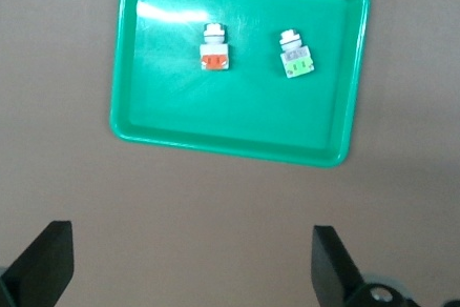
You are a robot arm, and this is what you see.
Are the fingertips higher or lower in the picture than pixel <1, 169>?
Lower.

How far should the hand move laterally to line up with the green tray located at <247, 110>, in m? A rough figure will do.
Right by 0.05 meters.

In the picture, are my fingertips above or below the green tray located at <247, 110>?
Below.

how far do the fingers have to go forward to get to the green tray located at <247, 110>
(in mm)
~425 millimeters.

